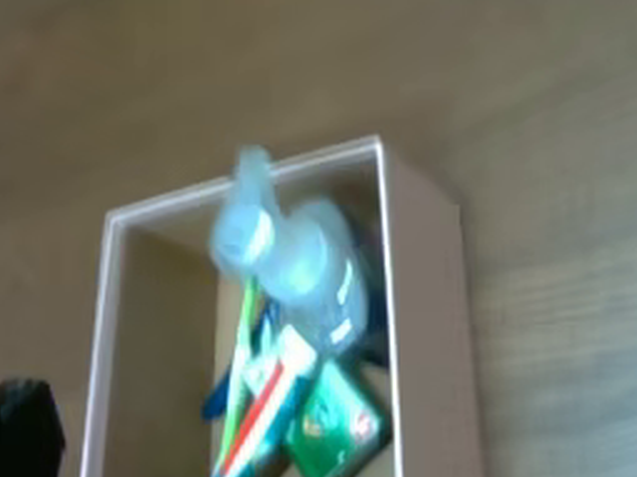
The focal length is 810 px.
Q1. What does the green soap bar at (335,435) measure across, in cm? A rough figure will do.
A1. 6 cm

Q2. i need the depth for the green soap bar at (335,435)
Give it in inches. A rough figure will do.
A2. 18 in

